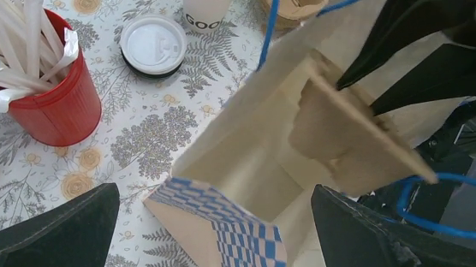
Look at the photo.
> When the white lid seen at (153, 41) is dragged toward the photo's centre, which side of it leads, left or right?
Right.
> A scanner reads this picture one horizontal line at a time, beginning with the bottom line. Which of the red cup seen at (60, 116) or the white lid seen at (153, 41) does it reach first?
The red cup.
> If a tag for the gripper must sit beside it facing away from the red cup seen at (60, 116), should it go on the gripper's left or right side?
Right.
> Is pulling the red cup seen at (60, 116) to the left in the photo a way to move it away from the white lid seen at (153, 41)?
Yes.
